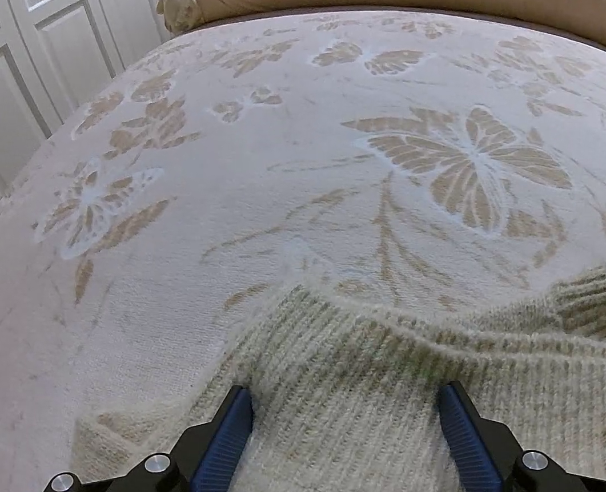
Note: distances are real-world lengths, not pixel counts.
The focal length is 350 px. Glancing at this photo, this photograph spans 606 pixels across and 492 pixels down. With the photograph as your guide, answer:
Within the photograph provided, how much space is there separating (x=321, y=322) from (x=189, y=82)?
0.33 metres

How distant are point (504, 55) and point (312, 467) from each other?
39.9cm

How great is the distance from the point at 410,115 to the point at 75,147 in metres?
0.31

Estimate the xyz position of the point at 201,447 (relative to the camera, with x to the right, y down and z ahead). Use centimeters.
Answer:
(-2.7, 4.9, 7.6)

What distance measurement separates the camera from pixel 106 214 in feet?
0.65

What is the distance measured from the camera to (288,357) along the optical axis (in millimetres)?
108

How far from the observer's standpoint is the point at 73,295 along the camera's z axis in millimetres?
157

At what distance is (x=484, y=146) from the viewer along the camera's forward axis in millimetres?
183

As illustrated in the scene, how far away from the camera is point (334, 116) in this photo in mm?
224

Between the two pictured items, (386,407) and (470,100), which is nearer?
(386,407)

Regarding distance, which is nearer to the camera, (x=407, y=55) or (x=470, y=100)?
(x=470, y=100)

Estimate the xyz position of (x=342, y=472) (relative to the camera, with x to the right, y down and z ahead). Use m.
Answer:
(0.010, 0.065, 0.086)

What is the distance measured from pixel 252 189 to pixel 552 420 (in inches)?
6.68

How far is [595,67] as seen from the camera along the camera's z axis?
28.8 centimetres

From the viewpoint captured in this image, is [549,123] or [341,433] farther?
[549,123]

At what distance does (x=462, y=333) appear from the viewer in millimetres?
103

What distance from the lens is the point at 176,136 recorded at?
25.1 cm
